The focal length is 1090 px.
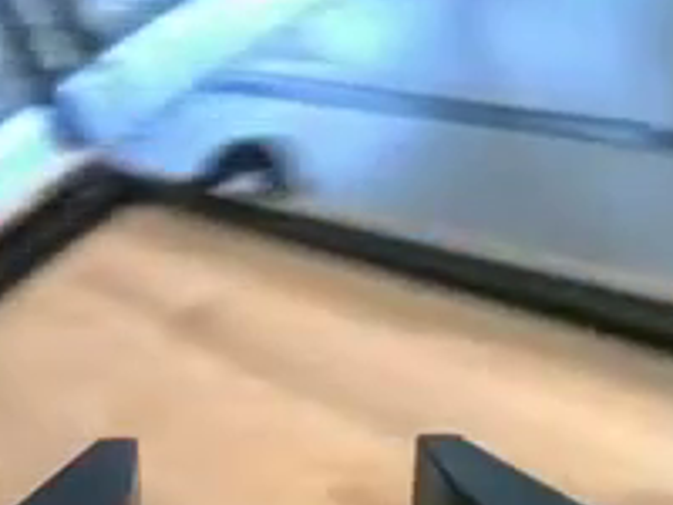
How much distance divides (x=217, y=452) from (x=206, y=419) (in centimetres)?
3.3

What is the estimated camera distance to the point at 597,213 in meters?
2.268

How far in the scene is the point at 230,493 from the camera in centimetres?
54.6

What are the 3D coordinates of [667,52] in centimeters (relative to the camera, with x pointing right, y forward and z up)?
(77.5, 276.6, 47.7)

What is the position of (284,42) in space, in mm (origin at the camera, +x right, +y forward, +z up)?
(-202, 3910, 745)

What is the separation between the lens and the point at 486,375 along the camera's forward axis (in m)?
0.557

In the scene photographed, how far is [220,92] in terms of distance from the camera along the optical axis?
3.735 meters

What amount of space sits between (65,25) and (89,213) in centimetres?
315.2

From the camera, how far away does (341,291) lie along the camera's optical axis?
67.1 centimetres

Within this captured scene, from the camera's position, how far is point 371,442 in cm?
54.4

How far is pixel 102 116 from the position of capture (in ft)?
12.842

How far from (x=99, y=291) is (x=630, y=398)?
41.6 centimetres

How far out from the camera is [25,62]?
9.893ft

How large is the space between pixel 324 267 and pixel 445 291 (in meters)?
0.099

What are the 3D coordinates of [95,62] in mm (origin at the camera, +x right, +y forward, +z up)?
(-888, 3921, 695)

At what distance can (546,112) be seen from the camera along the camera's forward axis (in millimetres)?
2715

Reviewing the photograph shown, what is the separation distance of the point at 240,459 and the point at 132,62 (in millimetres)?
3600
